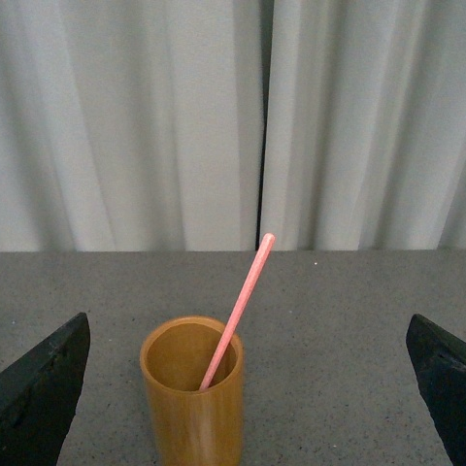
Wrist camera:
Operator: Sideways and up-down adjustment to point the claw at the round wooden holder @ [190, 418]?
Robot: Left 22 millimetres and down 188 millimetres
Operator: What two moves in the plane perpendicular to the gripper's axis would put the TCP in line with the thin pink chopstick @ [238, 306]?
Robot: Right 15 millimetres and down 131 millimetres
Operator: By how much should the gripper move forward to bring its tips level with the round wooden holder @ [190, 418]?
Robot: About 103 millimetres
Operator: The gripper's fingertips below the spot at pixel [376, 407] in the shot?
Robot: No
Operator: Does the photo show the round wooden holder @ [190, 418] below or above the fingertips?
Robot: Below
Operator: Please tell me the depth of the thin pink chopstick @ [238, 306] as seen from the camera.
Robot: About 307 millimetres
